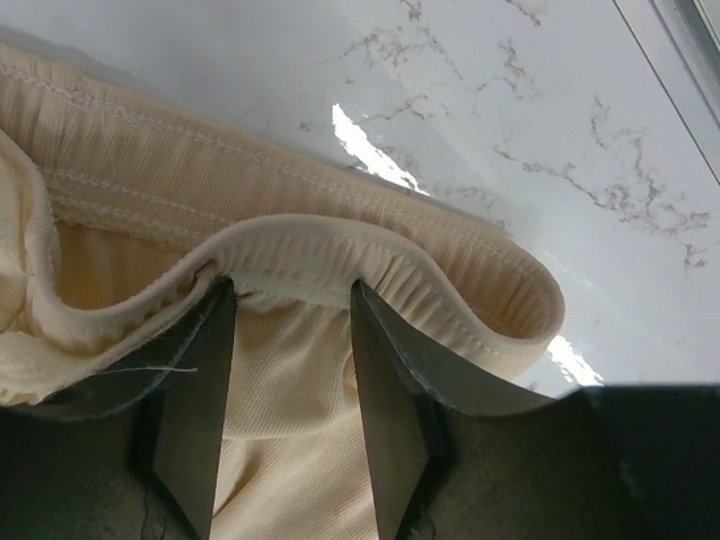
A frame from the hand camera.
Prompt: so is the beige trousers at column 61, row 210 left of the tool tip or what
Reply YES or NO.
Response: YES.

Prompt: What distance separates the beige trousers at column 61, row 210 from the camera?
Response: 134 mm.

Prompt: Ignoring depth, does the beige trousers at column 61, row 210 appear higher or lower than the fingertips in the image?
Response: Higher.

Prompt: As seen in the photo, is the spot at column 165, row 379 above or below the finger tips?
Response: Below.

